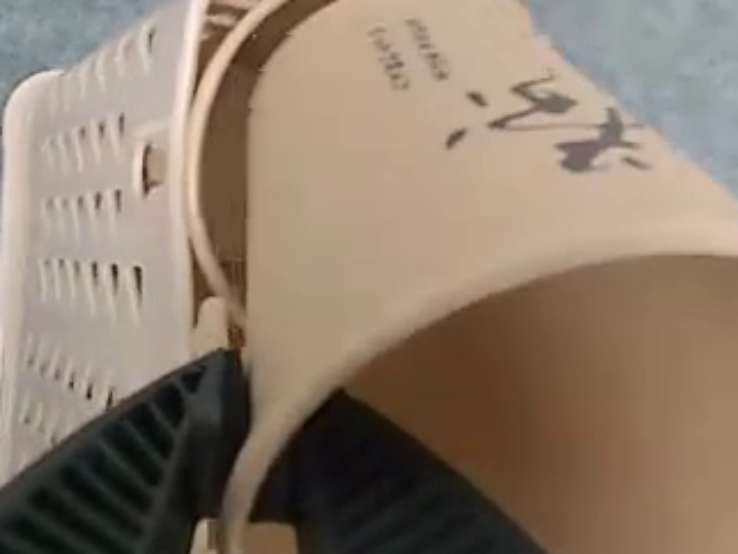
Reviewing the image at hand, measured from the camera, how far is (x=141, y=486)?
0.350 ft

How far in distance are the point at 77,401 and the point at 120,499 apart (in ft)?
0.438

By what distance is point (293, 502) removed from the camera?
11.7 cm

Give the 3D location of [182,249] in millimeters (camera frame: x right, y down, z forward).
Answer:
(-32, -5, 174)

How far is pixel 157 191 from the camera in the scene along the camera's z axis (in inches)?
7.21

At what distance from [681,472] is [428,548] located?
70 mm

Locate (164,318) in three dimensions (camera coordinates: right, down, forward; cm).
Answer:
(-3.5, 0.7, 17.9)

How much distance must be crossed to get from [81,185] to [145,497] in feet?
0.474

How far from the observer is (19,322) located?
0.981 ft

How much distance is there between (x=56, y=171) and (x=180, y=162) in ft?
0.332

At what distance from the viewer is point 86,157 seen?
0.775 feet

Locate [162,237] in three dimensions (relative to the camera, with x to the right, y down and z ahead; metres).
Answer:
(-0.036, -0.007, 0.180)

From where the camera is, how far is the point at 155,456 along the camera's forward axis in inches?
4.40

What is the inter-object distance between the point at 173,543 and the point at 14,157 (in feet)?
0.730

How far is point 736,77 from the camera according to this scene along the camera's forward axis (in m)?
0.465

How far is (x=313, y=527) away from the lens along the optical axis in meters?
0.107

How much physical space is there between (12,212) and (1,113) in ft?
0.099

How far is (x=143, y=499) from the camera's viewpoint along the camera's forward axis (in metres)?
0.106
